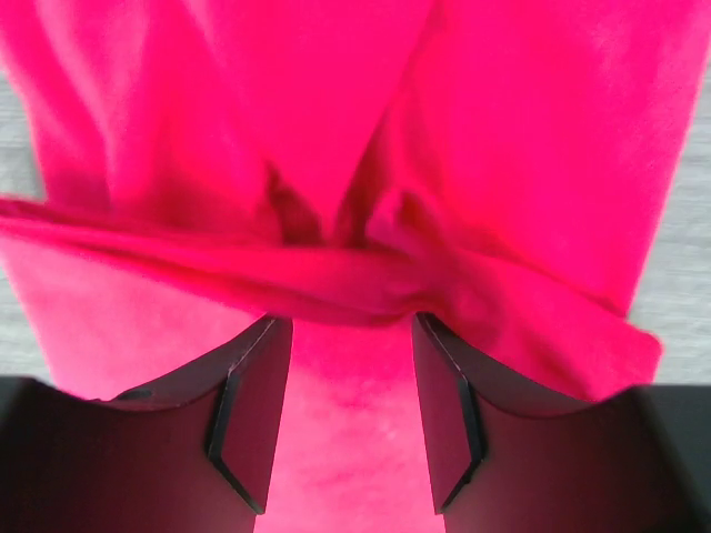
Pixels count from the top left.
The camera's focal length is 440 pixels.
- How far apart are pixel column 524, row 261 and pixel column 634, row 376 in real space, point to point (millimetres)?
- Approximately 58 millimetres
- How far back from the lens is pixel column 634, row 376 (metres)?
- Approximately 0.147 metres
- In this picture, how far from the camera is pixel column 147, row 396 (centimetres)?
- Approximately 7.1 centimetres
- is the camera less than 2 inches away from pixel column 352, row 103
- No
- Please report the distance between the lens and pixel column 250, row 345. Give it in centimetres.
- Approximately 10.5 centimetres
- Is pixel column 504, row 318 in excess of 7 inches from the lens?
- No
